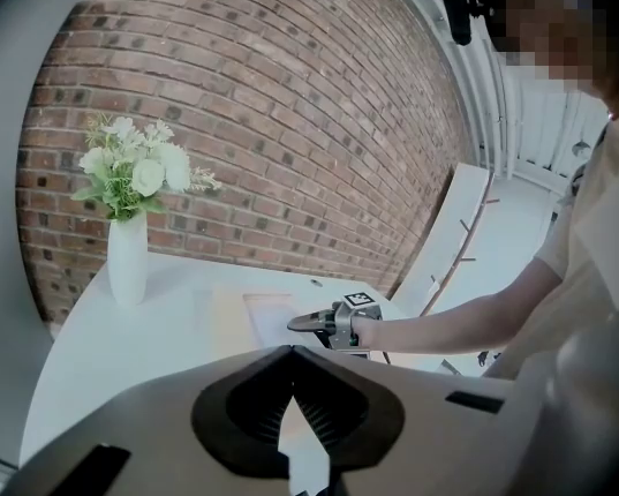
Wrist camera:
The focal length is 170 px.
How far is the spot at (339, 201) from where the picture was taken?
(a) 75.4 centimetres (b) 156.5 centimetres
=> (a)
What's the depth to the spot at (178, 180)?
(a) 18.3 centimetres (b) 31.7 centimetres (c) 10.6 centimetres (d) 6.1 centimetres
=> (a)
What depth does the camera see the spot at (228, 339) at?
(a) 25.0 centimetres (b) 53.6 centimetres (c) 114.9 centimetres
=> (a)
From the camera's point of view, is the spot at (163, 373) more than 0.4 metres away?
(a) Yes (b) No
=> (b)
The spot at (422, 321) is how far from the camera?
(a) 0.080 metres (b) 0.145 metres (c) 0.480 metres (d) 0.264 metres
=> (d)
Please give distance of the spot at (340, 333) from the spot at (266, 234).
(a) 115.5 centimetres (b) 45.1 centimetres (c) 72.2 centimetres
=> (b)
